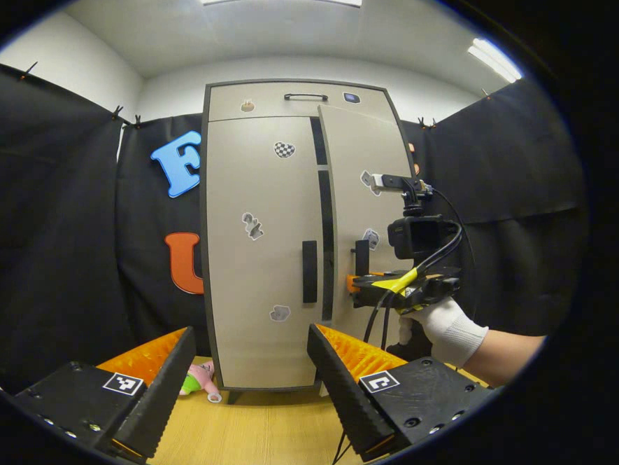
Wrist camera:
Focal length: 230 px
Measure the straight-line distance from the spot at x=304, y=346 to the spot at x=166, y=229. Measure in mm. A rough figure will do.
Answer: 727
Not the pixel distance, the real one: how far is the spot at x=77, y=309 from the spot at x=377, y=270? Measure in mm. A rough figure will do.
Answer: 947
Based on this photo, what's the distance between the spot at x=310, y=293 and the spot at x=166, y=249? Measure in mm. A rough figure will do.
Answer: 659
